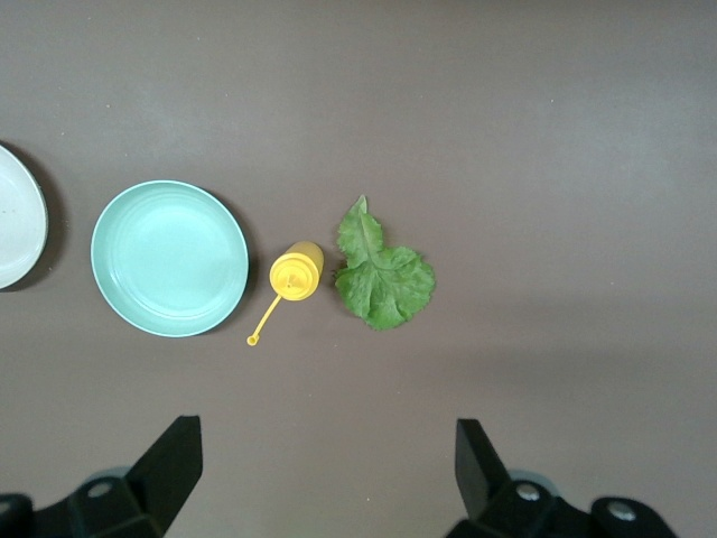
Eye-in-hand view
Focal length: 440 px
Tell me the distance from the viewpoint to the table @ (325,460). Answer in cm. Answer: Approx. 61.0 centimetres
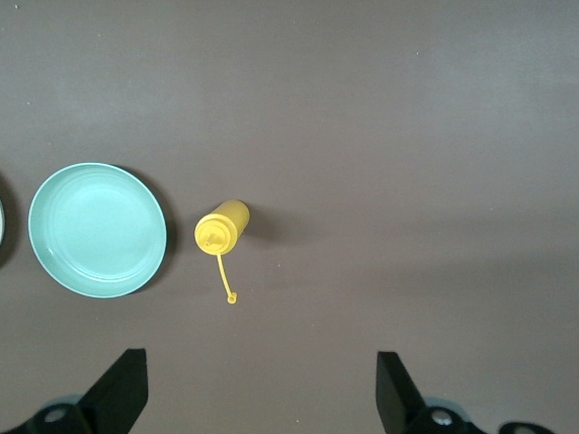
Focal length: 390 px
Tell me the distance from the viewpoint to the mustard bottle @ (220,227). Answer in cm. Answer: Approx. 42.5 centimetres
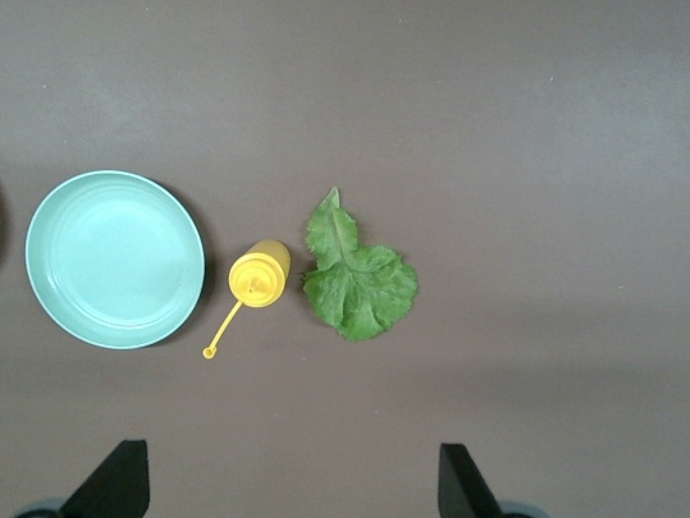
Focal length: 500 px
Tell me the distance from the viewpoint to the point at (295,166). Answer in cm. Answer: Approx. 54.5 centimetres
